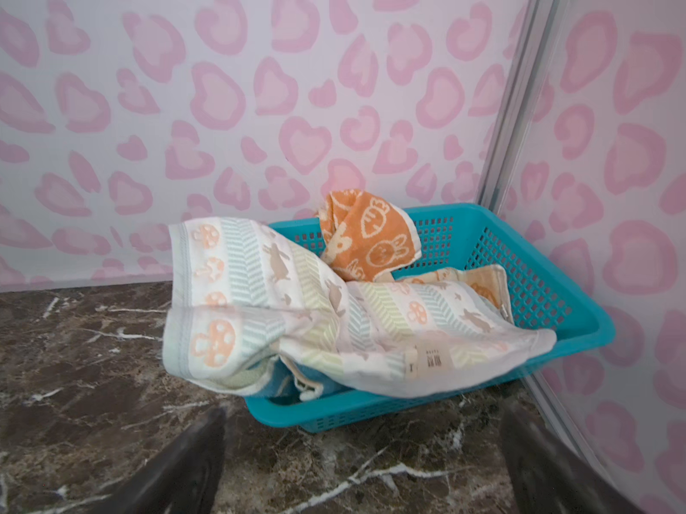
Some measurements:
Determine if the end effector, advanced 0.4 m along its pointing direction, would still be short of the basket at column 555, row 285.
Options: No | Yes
No
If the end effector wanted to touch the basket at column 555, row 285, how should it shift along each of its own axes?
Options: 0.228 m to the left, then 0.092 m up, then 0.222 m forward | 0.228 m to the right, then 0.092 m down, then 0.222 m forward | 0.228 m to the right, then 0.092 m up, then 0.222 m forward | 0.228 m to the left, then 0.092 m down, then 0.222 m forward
0.228 m to the right, then 0.092 m down, then 0.222 m forward
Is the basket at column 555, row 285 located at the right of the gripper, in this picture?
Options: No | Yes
Yes
